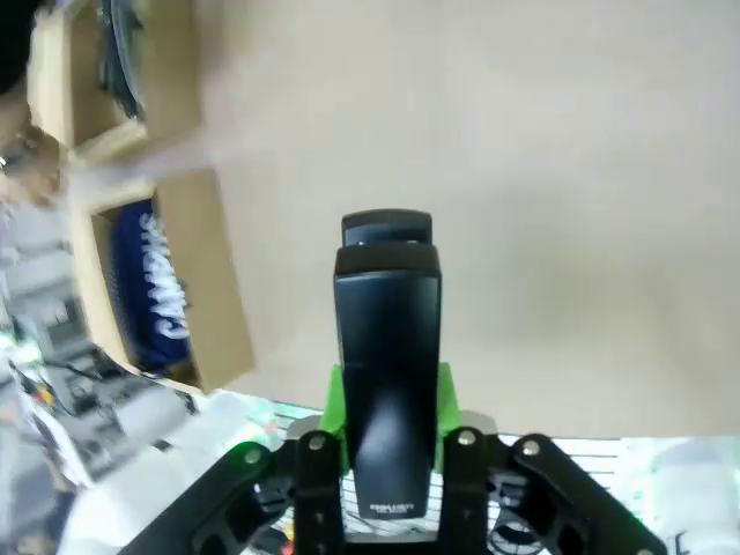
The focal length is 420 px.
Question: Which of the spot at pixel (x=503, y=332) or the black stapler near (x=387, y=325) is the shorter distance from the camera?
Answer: The black stapler near (x=387, y=325) is in front.

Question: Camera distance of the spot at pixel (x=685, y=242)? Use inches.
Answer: Depth: 9.8 in.

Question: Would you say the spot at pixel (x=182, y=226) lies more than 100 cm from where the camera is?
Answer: nope

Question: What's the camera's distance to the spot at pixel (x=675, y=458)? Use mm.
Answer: Roughly 395 mm.

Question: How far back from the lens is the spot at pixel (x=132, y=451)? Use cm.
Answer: Close to 185.9 cm.

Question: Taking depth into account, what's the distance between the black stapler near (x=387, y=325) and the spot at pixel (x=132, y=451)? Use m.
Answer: Estimated: 2.357 m.

